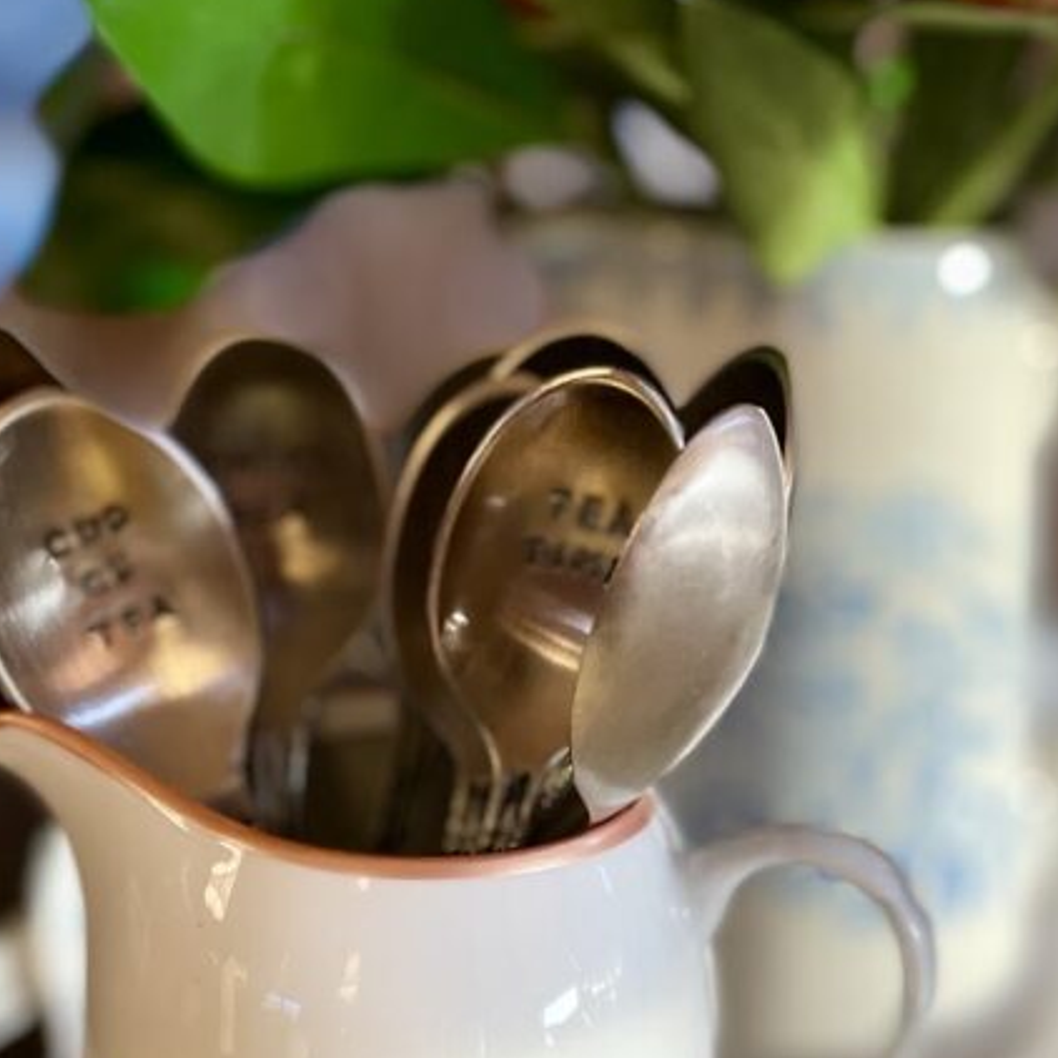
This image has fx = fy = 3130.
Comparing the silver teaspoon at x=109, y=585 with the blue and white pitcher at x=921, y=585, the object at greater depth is the blue and white pitcher.
